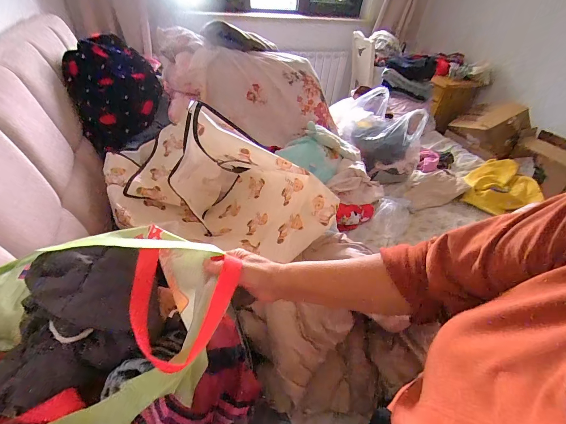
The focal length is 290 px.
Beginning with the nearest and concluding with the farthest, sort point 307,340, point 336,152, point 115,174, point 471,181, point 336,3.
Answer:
point 307,340 → point 115,174 → point 336,152 → point 471,181 → point 336,3

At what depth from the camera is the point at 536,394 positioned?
17.6 centimetres

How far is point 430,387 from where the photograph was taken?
26.6cm

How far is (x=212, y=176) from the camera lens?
936 mm

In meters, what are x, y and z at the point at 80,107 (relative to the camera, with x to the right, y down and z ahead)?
(-0.701, -0.362, 1.008)

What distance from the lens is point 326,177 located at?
112.4 centimetres

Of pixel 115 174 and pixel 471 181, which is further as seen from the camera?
pixel 471 181

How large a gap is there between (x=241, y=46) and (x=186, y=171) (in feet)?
2.042

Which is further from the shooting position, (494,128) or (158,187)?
(494,128)

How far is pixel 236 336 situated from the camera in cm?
48.4

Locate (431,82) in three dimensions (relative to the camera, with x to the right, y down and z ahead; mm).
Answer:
(1083, -946, 2120)

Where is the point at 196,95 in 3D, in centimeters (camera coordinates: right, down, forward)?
(-34.1, -45.7, 114.3)

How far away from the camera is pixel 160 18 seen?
5.806 feet

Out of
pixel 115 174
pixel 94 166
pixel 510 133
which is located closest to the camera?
pixel 115 174

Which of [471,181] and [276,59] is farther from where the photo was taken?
[471,181]

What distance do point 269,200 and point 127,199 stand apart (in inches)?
16.84

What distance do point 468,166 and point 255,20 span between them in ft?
6.200

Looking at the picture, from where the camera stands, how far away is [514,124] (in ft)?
6.925

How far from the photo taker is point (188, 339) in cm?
35.1

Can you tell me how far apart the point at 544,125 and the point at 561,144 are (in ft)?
0.548

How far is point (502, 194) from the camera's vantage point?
53.08 inches

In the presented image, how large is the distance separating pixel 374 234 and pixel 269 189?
51.2 centimetres

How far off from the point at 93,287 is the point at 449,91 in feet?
8.612
